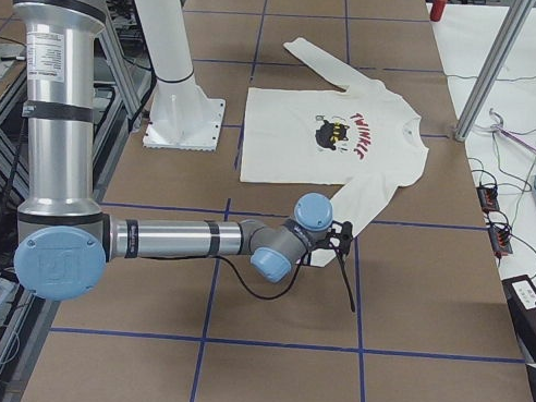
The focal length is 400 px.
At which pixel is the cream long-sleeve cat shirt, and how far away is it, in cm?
(363, 137), 145.1 cm
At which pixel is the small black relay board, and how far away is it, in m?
(488, 196), 1.384 m
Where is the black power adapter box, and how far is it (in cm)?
(523, 294), 113.7 cm
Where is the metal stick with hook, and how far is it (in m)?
(499, 128), 1.630 m
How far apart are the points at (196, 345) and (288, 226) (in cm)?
42.9
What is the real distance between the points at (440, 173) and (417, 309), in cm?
52.0
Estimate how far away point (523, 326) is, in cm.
109.6
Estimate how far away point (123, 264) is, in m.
1.152
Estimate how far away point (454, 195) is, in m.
1.299
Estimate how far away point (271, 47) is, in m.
1.788
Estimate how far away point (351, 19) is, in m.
1.940
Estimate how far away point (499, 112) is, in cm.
169.5
